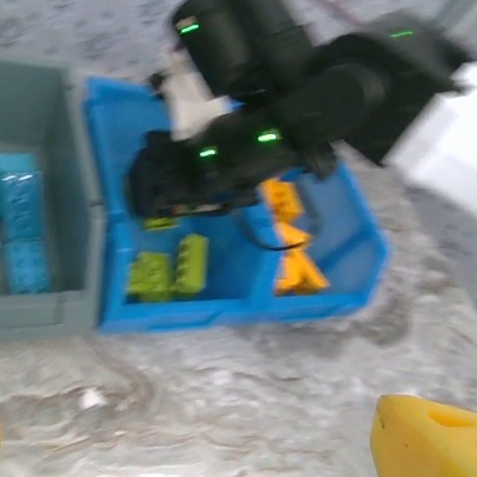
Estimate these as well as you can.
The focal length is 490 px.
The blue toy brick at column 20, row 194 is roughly 3.7cm across.
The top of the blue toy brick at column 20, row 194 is 4.0cm above the work surface.
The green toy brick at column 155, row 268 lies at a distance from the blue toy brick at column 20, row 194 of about 15.3cm.
